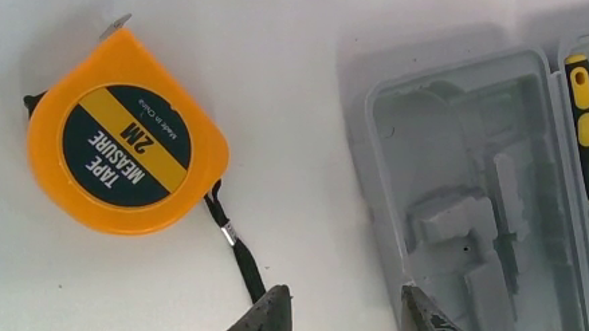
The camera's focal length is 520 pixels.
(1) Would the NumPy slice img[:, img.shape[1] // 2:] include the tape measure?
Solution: No
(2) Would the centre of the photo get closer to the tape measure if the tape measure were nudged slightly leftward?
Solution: No
